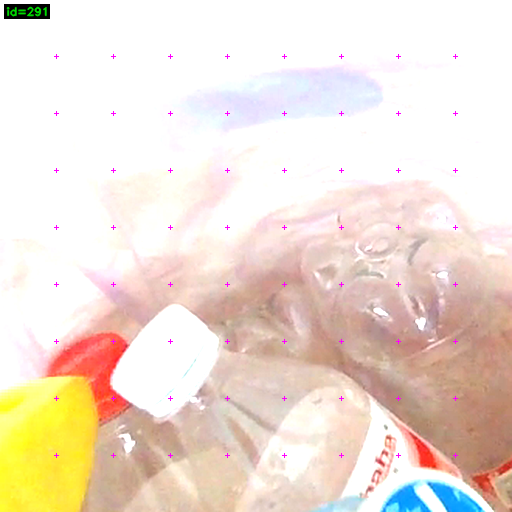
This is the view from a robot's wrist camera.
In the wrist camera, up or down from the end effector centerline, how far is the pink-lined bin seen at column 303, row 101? The TCP, moving up or down in the tool frame to center on the pink-lined bin seen at column 303, row 101, needs to go 16 mm up.
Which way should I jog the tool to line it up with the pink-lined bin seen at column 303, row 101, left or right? From the hand's current position, the pink-lined bin seen at column 303, row 101 is to the left.
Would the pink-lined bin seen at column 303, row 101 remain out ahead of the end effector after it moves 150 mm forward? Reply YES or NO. NO
